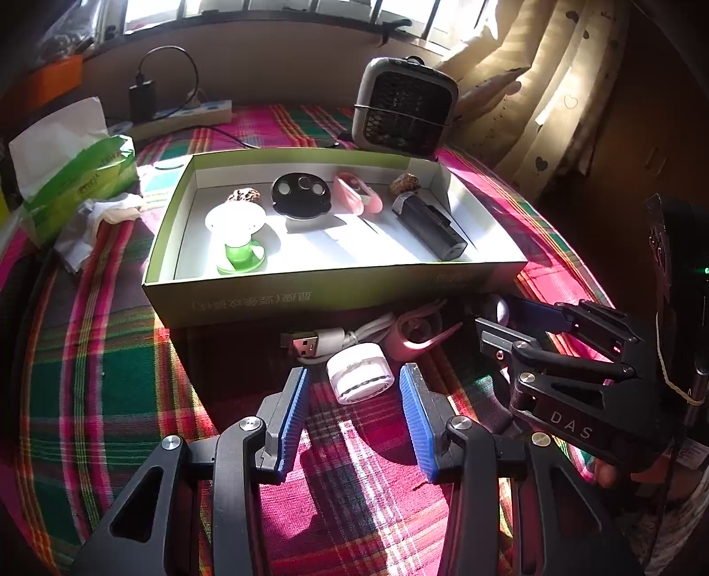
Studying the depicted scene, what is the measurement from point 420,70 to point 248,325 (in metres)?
0.316

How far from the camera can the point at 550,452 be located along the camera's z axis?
56 millimetres

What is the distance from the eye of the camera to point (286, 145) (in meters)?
0.285

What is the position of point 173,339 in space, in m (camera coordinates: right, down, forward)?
(-0.095, 0.020, 0.120)

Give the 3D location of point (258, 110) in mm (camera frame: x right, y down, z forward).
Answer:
(-173, -347, 384)

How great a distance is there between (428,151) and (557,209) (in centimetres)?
81.1

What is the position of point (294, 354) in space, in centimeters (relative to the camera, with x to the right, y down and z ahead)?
(-2.8, 2.5, 12.3)

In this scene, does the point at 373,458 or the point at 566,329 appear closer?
the point at 373,458

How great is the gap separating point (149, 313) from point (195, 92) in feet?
1.217

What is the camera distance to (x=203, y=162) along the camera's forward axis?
0.594 feet

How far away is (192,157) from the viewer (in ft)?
0.555

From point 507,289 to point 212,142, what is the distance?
1.190 feet

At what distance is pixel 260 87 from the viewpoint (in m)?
0.413

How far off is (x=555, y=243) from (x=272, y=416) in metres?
0.402

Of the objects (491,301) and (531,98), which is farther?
(531,98)

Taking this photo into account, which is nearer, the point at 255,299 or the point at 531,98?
the point at 255,299

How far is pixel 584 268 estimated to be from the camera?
291mm

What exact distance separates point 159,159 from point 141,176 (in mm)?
43

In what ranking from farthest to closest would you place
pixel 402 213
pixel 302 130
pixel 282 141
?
pixel 302 130 → pixel 282 141 → pixel 402 213

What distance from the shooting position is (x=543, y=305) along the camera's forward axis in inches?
6.07

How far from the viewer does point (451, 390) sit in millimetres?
140

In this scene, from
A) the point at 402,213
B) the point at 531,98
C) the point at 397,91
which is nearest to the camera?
the point at 402,213

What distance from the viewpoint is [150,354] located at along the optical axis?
0.369 ft
